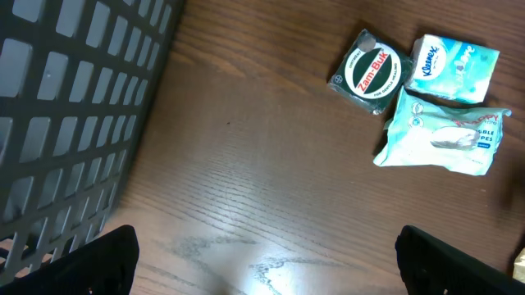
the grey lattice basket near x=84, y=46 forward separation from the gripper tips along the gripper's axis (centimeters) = 9.4
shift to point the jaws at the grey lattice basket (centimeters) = 10.4 left, 5.8 up
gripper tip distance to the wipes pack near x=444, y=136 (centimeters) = 24.5
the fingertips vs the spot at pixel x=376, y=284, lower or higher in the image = higher
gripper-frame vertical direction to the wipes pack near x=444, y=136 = down
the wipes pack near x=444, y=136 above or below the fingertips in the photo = above
